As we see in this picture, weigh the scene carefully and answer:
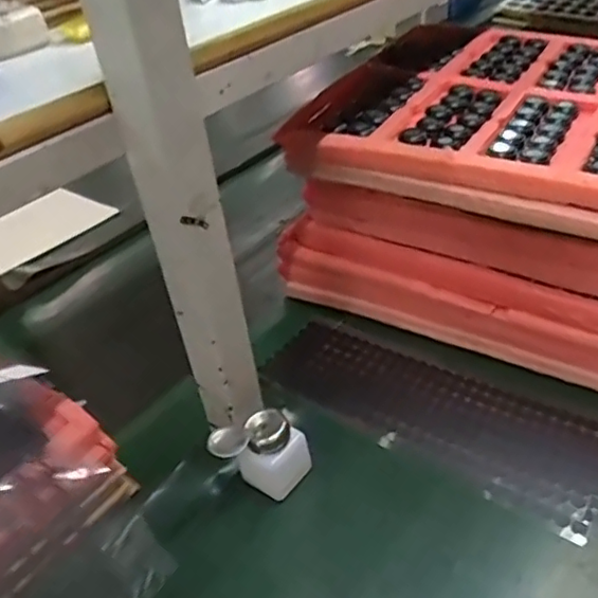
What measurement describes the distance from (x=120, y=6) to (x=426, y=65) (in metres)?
0.523

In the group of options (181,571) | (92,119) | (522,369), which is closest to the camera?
(92,119)

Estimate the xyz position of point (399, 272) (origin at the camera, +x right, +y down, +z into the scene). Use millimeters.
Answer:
(117, -29, 706)

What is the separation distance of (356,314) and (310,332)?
66 millimetres

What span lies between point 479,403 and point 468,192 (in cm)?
22.3

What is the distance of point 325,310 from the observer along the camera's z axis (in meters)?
0.778

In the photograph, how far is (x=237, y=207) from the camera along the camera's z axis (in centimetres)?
109.0

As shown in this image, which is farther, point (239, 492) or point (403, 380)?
point (403, 380)

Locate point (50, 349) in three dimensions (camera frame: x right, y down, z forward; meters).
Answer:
(-0.334, 0.073, 0.881)

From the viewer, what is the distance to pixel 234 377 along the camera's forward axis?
1.786 ft

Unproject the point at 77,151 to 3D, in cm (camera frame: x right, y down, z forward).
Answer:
(-14.0, -9.2, 43.0)

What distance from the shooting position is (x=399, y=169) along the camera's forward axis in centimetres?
62.1

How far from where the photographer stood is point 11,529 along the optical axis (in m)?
0.368

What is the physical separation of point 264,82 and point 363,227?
0.234m

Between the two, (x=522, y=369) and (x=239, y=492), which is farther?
(x=522, y=369)

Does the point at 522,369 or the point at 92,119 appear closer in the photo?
the point at 92,119

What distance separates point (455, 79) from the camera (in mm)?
739

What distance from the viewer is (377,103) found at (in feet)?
2.333

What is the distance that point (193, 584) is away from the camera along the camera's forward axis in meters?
0.535

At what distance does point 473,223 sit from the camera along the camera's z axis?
0.631 m

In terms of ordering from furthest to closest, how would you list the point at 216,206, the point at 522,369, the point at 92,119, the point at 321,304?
the point at 321,304 > the point at 522,369 > the point at 216,206 > the point at 92,119

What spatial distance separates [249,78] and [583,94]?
400 millimetres

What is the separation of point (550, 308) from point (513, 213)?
0.109 metres
